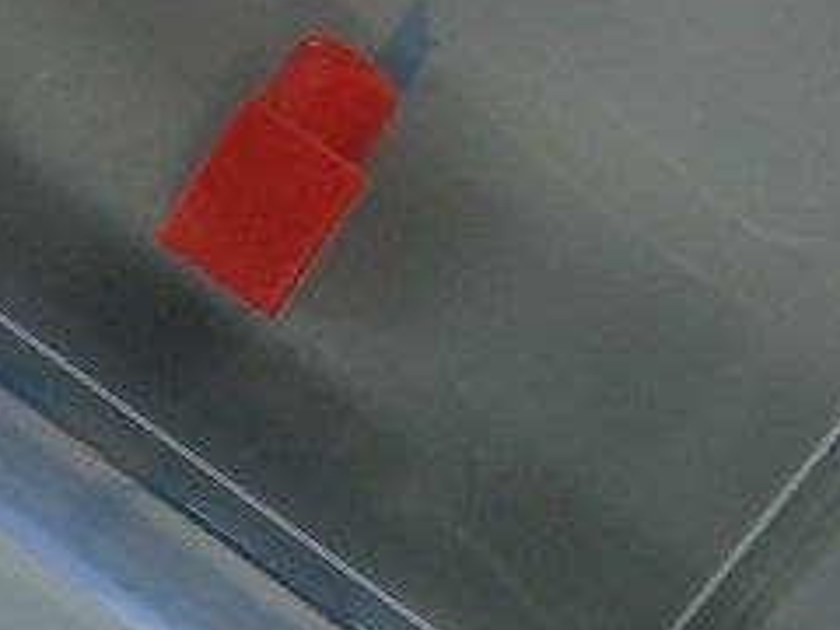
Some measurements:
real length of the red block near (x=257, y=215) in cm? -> It measures roughly 5.6 centimetres.
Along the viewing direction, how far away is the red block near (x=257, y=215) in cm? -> The camera is 34.4 centimetres from the red block near (x=257, y=215).
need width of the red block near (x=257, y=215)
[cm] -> The red block near (x=257, y=215): about 3.1 centimetres.
